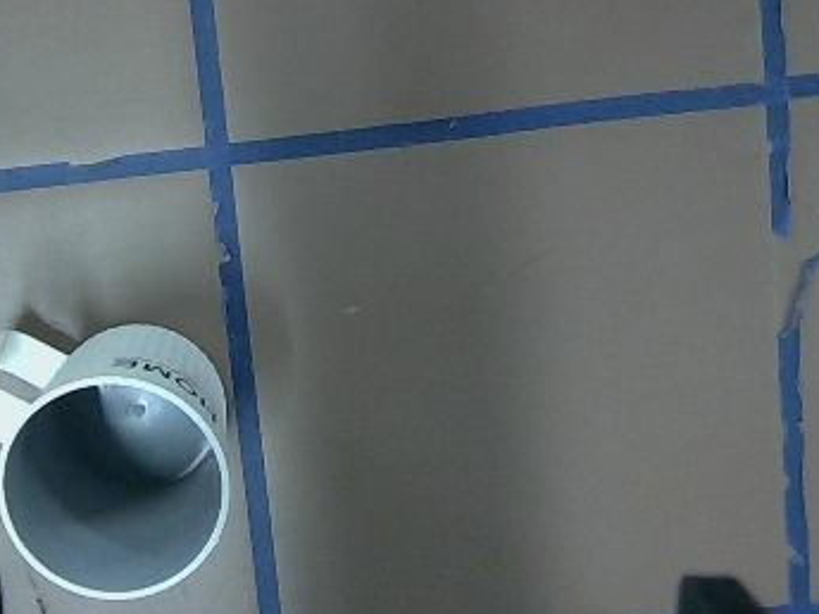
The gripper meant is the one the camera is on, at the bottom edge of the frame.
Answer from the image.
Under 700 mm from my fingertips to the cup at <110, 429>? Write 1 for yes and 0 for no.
1
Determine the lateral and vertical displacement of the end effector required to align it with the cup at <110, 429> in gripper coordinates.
left: 73 mm; down: 74 mm
